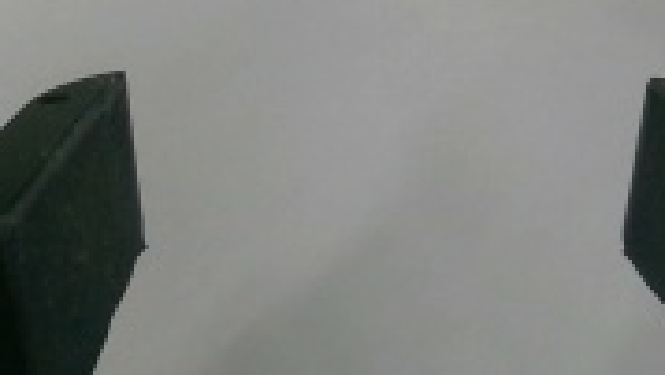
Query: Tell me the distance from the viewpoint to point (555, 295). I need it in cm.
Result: 15.2cm
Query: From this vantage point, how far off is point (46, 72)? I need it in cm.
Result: 17.4cm
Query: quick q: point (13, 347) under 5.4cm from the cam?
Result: no
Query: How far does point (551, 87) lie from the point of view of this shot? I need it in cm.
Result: 17.6cm
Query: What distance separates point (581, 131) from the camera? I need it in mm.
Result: 171mm
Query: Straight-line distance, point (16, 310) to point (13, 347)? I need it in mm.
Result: 4mm
